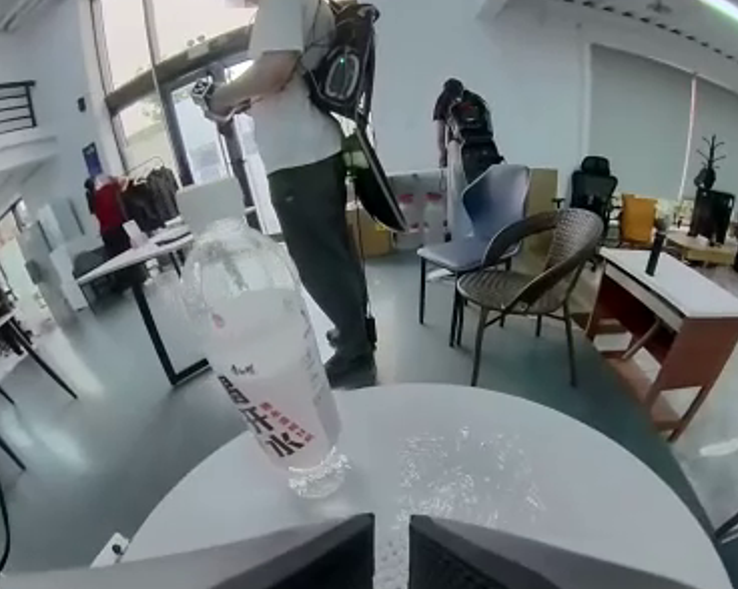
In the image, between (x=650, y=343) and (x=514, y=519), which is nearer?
(x=514, y=519)

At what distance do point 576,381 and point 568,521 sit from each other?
1.273m

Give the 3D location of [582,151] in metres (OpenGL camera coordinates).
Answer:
(2.455, 1.846, -3.130)

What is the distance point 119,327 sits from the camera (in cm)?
272.4

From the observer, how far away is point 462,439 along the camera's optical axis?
253 mm

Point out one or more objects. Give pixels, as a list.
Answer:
- person (297, 107)

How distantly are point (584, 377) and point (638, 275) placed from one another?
1.693 feet

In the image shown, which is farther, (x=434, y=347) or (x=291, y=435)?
(x=434, y=347)

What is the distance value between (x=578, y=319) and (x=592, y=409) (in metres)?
1.026

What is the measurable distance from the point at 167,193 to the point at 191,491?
15.254ft

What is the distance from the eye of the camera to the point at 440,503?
7.79 inches

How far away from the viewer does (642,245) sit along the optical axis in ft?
8.986

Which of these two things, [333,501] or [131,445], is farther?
[131,445]

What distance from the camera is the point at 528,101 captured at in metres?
3.026

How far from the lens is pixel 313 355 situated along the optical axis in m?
0.180

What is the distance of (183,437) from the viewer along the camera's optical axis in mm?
1220

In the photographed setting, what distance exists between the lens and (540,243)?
2.797 m

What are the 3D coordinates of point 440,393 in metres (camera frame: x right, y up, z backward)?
(0.078, -0.107, -0.312)
